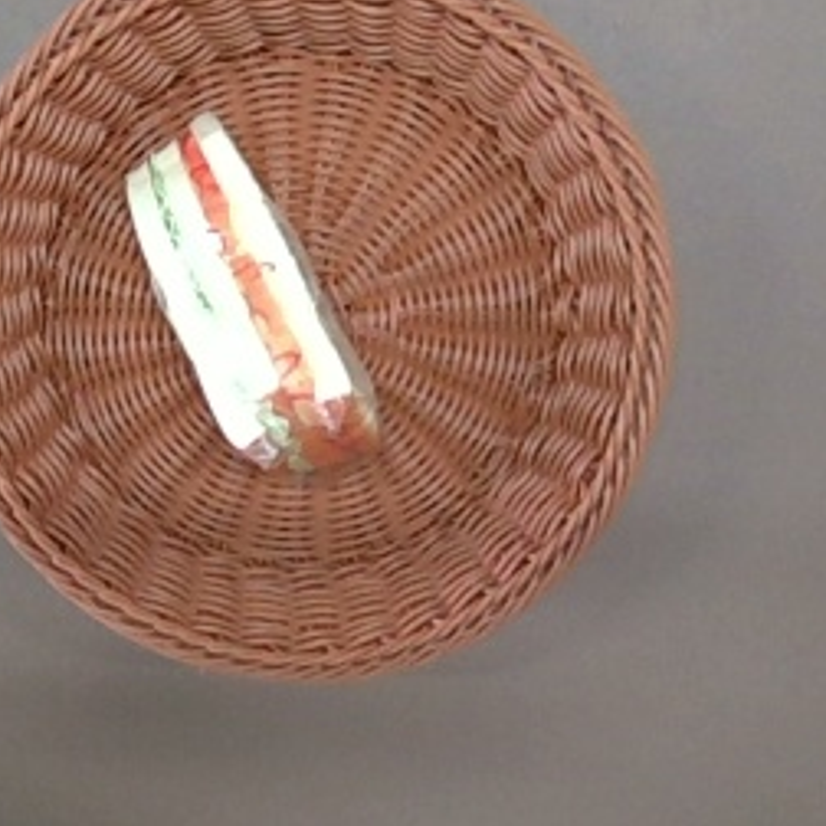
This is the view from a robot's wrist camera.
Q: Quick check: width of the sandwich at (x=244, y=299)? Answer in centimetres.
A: 5.2 cm
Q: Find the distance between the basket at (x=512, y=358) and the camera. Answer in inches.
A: 21.4 in
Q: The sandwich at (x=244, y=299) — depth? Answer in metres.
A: 0.454 m
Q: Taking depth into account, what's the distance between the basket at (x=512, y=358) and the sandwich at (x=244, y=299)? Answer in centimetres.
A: 14.1 cm
